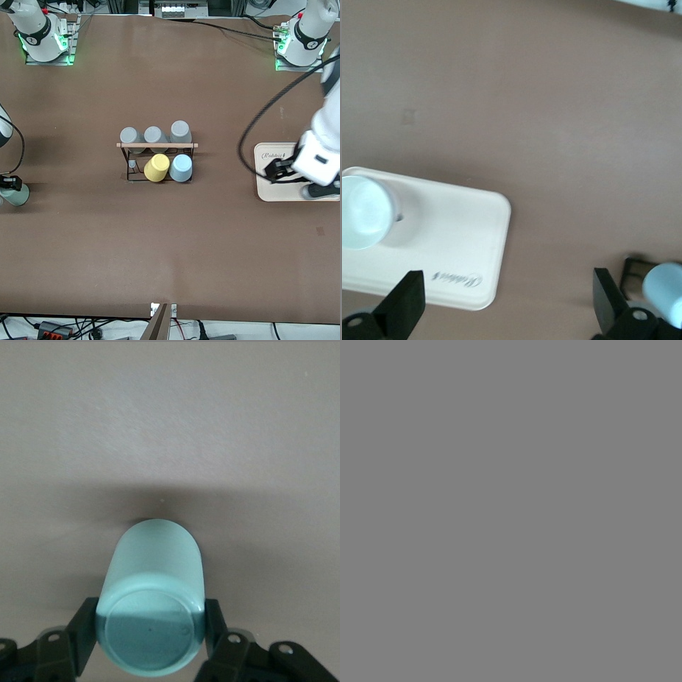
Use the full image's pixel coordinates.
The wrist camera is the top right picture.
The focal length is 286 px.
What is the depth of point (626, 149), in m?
0.519
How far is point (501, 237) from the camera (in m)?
0.520
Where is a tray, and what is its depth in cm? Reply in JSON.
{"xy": [467, 230], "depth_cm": 51.8}
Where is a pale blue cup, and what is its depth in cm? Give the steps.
Position in the image: (353, 211)
Endpoints: (354, 176), (354, 248)
Span in pixels = 248 - 176 = 72 px
Actual span ≈ 11.9 cm
Depth = focal length · actual span / span in pixels = 286 · 11.9 / 72 = 47.3 cm
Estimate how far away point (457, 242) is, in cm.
51.9
